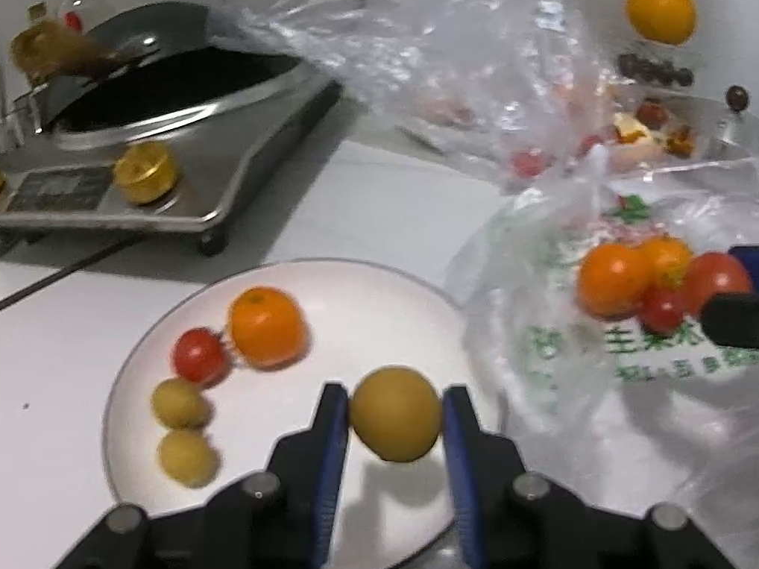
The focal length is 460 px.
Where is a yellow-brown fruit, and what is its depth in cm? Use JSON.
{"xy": [394, 413], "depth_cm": 11.0}
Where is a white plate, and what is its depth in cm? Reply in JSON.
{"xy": [364, 281], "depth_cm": 24.5}
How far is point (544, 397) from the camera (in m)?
0.158
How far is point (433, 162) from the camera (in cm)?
42.1
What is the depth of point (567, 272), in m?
0.278
